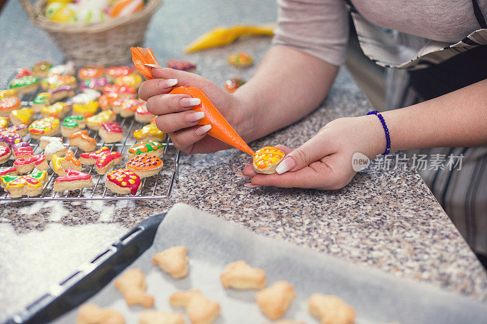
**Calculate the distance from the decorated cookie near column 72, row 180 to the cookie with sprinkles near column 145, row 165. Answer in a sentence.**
From the decorated cookie near column 72, row 180 to the cookie with sprinkles near column 145, row 165 it is 9.4 cm.

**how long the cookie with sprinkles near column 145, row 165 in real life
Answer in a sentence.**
Lengthwise, the cookie with sprinkles near column 145, row 165 comes in at around 4.7 cm.

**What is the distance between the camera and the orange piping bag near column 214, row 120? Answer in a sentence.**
From where the picture was taken, the orange piping bag near column 214, row 120 is about 83.4 cm away.

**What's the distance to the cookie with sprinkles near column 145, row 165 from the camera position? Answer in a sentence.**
By my estimate, the cookie with sprinkles near column 145, row 165 is 83.2 cm from the camera.

